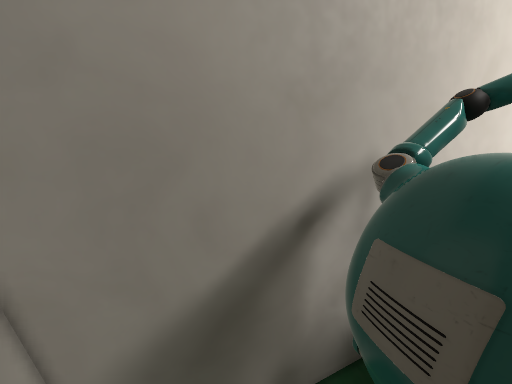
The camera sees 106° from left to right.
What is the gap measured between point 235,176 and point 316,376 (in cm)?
117.4

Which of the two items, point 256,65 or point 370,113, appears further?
point 370,113

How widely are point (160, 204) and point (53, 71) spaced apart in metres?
0.391

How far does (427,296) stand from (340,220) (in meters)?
0.562

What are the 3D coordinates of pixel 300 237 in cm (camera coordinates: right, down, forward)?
(18.2, 18.6, 78.5)

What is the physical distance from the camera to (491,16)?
86.1 centimetres

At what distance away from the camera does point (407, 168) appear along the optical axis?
0.486 meters

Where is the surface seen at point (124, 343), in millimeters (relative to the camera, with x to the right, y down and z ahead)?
(-441, 508, 643)

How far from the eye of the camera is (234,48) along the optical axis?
0.556m

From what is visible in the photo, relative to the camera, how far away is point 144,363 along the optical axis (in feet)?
2.239

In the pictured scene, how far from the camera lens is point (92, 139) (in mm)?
496

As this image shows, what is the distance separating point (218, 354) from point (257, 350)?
0.577 ft

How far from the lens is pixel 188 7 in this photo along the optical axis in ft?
1.643

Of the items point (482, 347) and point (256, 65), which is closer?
point (482, 347)

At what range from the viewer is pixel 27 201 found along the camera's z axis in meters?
0.481

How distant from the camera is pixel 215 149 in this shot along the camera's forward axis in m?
0.601

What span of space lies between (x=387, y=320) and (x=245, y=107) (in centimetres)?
61.5

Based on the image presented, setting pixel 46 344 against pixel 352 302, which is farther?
pixel 46 344

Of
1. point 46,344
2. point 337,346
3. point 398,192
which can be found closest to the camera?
point 398,192

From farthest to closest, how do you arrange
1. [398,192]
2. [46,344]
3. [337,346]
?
[337,346], [46,344], [398,192]

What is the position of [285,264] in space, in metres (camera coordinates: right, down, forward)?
(0.122, 0.299, 0.791)

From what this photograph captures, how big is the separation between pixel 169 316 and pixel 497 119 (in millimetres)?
1860

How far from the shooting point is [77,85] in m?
0.464
